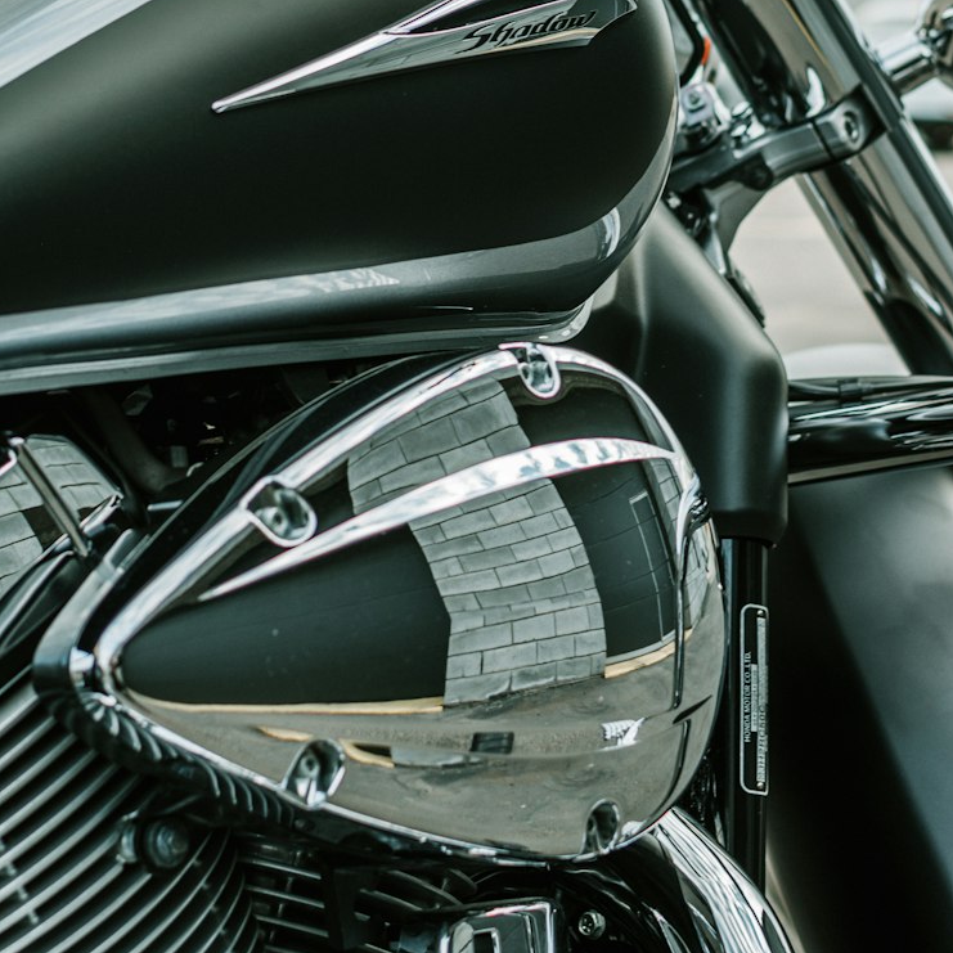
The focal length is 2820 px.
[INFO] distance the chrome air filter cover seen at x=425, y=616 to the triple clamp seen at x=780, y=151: 1.5 ft
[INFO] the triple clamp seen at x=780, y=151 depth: 4.8 ft
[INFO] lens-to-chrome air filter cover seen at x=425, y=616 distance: 3.6 ft
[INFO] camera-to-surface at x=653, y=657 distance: 3.8 ft
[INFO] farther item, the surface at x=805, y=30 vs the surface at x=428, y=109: the surface at x=805, y=30
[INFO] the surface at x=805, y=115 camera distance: 4.8 ft
